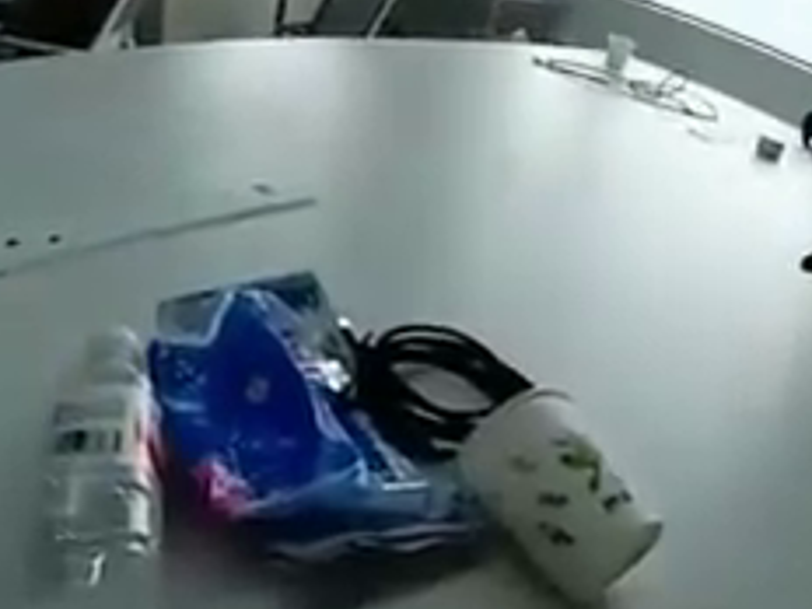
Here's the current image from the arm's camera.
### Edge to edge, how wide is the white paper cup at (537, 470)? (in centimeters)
5.5 cm

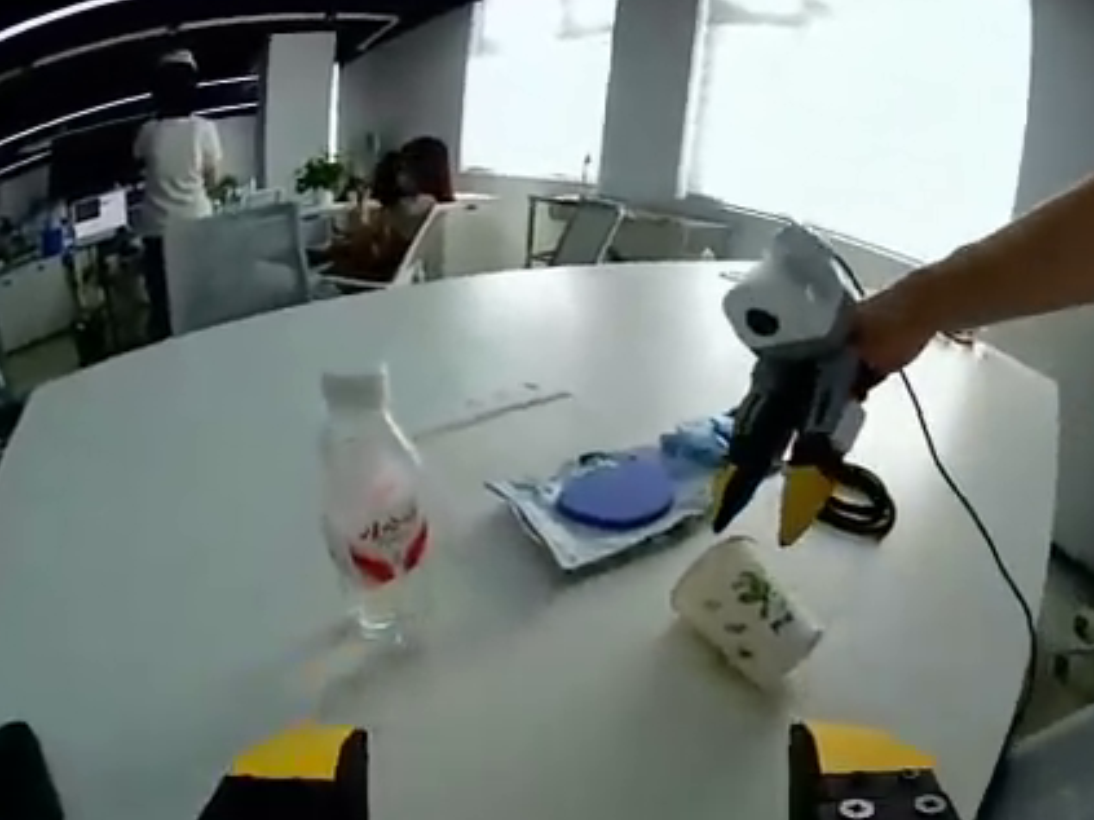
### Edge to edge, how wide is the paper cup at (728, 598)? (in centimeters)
5.5 cm

